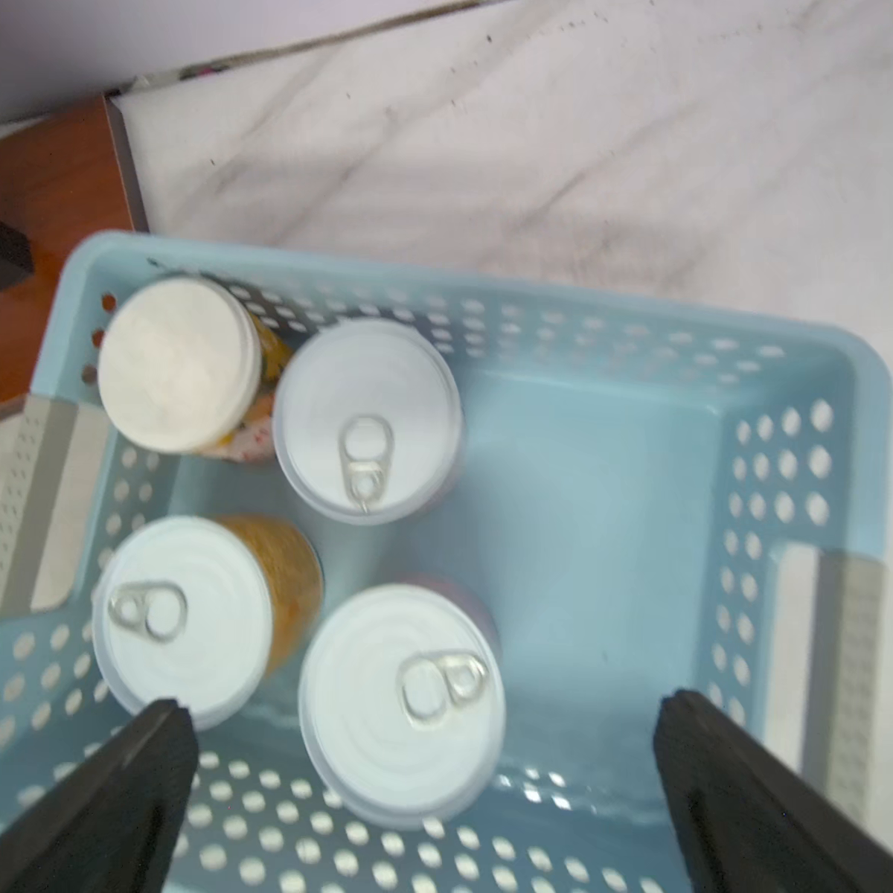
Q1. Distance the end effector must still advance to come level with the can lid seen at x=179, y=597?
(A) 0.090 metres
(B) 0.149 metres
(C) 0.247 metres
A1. (A) 0.090 metres

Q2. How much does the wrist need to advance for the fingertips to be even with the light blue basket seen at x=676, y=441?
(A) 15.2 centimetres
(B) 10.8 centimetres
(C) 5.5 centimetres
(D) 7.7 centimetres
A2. (A) 15.2 centimetres

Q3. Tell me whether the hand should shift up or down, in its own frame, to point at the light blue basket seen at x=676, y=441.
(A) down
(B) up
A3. (A) down

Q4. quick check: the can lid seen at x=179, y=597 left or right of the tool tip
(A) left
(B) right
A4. (A) left

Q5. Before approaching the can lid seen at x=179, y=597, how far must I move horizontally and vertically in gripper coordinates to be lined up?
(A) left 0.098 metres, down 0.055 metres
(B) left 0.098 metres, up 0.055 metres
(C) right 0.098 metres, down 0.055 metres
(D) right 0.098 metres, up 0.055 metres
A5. (A) left 0.098 metres, down 0.055 metres

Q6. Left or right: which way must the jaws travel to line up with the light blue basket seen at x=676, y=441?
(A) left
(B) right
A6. (B) right

